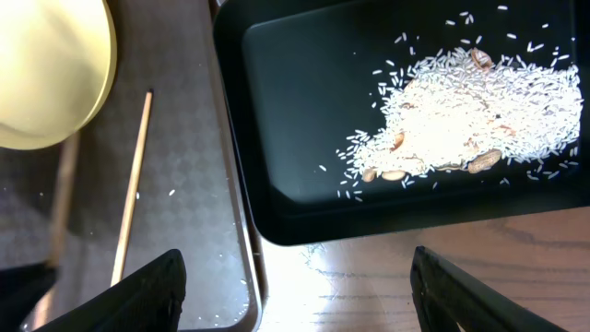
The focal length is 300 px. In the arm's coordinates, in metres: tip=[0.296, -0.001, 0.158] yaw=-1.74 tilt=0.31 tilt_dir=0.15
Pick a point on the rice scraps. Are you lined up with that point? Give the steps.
Rice scraps: pixel (461, 111)
Spot straight below the gripper: (312, 178)
Gap right in the image: about 0.118 m
Gap up in the image: about 0.058 m
Image right, in the arm's axes = (cos(yaw), sin(yaw)) = (cos(-1.74), sin(-1.74)) = (-0.168, -0.986)
Image up, in the arm's axes = (-sin(yaw), cos(yaw)) = (0.986, -0.168)
Move = gap right * image right + gap up * image up = 0.118 * (-0.168, -0.986) + 0.058 * (0.986, -0.168) = (0.037, -0.126) m
New position = tip + move = (0.296, -0.001) + (0.037, -0.126) = (0.333, -0.127) m
Distance to move = sqrt(0.037^2 + (-0.126)^2) = 0.131 m
Lined up (within 0.02 m)? 0.131 >= 0.02, so no
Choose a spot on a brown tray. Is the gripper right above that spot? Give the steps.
Brown tray: pixel (194, 138)
Spot straight below the gripper: (312, 178)
Gap right in the image: about -0.104 m
Gap up in the image: about 0.034 m
Image right, in the arm's axes = (cos(yaw), sin(yaw)) = (cos(-1.74), sin(-1.74)) = (-0.168, -0.986)
Image up, in the arm's axes = (-sin(yaw), cos(yaw)) = (0.986, -0.168)
Move = gap right * image right + gap up * image up = -0.104 * (-0.168, -0.986) + 0.034 * (0.986, -0.168) = (0.051, 0.097) m
New position = tip + move = (0.296, -0.001) + (0.051, 0.097) = (0.347, 0.096) m
Distance to move = sqrt(0.051^2 + 0.097^2) = 0.110 m
Lined up (within 0.02 m)? 0.110 >= 0.02, so no
